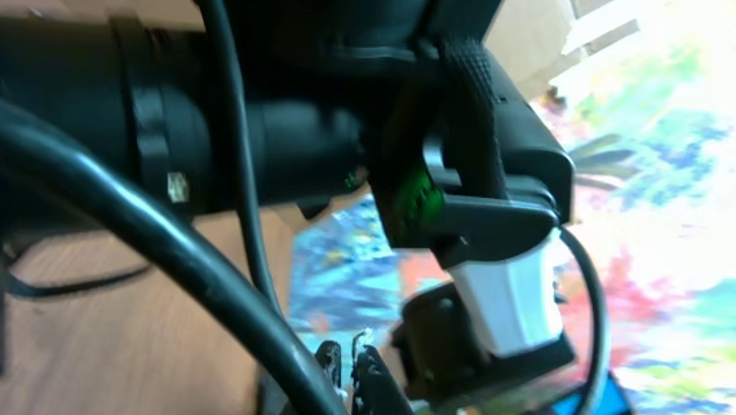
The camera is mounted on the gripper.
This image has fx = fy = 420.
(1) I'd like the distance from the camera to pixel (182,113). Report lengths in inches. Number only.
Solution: 3.9
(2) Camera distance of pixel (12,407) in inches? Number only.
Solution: 14.5
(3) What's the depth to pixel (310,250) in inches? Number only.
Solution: 44.0
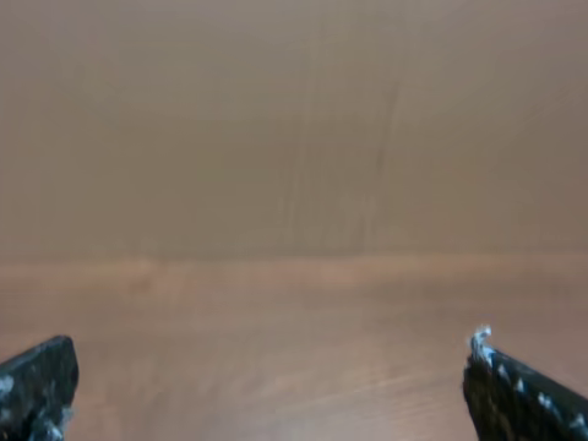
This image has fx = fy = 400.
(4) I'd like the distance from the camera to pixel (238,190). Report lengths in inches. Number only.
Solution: 25.1
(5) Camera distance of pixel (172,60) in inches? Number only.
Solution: 20.5
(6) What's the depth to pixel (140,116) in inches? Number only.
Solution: 21.6
